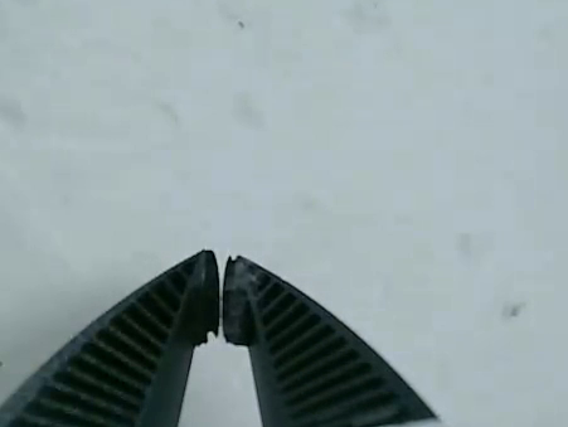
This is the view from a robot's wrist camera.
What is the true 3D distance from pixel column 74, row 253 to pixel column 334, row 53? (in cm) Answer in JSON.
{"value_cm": 9.9}

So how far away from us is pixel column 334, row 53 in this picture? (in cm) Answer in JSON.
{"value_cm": 18.1}

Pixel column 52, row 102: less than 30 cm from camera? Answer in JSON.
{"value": true}

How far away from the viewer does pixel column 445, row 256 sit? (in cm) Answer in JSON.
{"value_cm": 17.7}

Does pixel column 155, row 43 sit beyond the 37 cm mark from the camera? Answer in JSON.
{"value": false}

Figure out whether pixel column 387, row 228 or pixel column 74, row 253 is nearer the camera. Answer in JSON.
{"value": "pixel column 74, row 253"}

